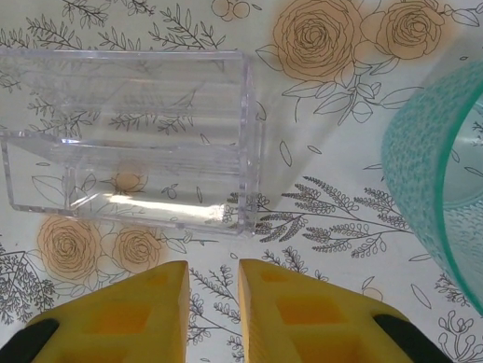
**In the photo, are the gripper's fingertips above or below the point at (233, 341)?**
above

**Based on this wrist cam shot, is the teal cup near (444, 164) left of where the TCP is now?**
no

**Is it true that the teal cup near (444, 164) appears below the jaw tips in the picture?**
no

